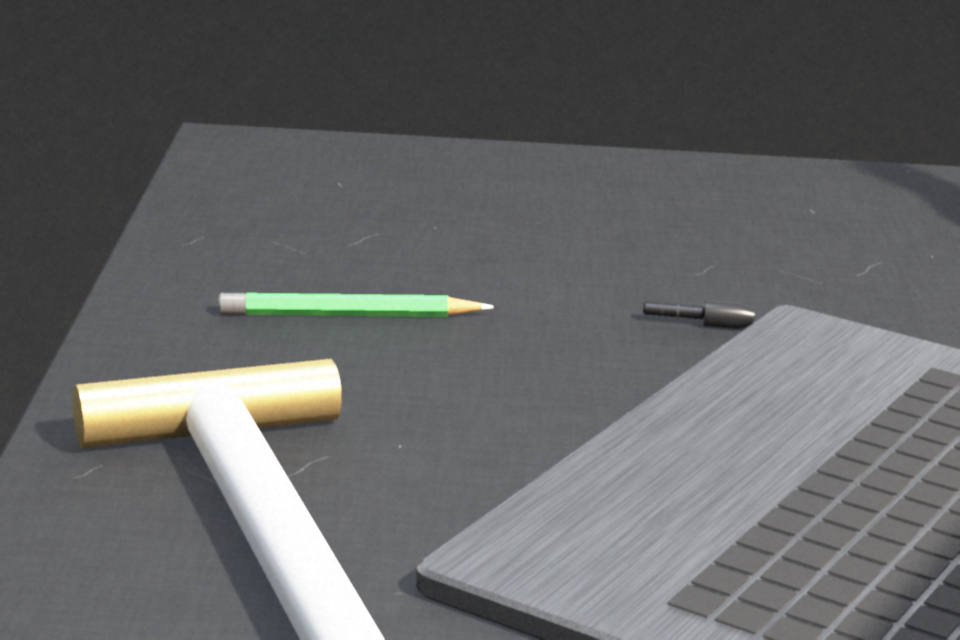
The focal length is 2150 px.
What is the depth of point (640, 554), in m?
0.811
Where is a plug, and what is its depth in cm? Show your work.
Location: (710, 313)
Edges: (643, 307), (753, 317)
Span in the image = √((753 − 643)² + (317 − 307)²) = 110 px
True span ≈ 5.4 cm
Distance = focal length × true span / span in the image = 2150 × 5.4 / 110 = 105.5 cm
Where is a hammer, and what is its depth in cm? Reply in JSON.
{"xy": [245, 469], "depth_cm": 83.3}
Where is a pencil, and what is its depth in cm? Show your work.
Location: (344, 305)
Edges: (219, 303), (492, 307)
Span in the image = √((492 − 219)² + (307 − 303)²) = 273 px
True span ≈ 13.2 cm
Distance = focal length × true span / span in the image = 2150 × 13.2 / 273 = 104.0 cm
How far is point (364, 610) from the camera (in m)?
0.745
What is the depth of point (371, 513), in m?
0.856
